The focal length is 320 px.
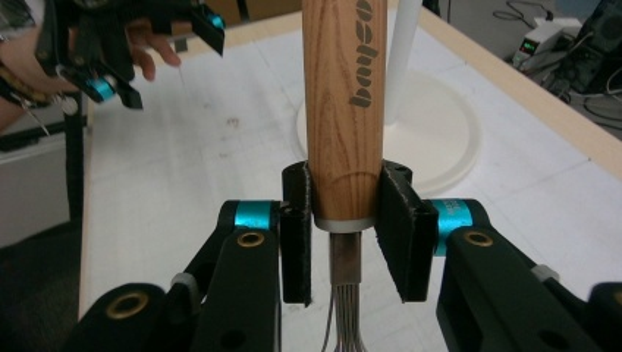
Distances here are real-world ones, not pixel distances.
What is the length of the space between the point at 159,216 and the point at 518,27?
206.4 centimetres

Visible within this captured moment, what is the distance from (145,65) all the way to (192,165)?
0.11 m

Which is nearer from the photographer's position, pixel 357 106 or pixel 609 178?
pixel 357 106

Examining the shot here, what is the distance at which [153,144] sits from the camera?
0.38 meters

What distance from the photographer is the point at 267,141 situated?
37.1cm

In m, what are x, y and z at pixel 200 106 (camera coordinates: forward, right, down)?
(0.418, -0.145, -0.091)

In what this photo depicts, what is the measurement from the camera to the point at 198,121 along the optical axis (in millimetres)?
400

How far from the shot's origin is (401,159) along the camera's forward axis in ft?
1.08

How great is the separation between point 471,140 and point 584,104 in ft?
4.57

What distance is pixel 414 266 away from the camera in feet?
0.24

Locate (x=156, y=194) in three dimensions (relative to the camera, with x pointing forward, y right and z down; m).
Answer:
(0.331, -0.161, 0.020)

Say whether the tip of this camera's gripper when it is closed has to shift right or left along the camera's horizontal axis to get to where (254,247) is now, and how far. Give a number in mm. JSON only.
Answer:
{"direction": "left", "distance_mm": 20}

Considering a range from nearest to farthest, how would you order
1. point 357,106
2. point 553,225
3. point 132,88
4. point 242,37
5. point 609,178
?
point 357,106 < point 132,88 < point 553,225 < point 609,178 < point 242,37

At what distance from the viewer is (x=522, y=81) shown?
1.467 feet

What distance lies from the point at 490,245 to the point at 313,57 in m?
0.06

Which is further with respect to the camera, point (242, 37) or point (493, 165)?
point (242, 37)

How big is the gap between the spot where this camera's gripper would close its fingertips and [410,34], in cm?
22.5

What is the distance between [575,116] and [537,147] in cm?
11.2

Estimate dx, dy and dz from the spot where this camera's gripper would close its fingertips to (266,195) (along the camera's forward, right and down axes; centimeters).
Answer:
(21.0, -5.3, 1.4)

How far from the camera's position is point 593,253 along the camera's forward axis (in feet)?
0.88

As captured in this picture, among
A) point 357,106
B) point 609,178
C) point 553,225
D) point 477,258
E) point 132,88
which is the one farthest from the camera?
point 609,178

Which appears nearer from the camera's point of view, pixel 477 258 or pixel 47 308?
pixel 477 258

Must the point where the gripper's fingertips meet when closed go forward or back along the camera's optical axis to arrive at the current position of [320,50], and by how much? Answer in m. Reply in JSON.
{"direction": "back", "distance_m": 0.033}

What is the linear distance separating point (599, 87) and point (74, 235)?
180.4cm

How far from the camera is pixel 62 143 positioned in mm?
1334

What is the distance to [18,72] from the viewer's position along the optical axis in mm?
306

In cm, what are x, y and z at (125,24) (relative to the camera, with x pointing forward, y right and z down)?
(28.4, -16.6, -13.6)
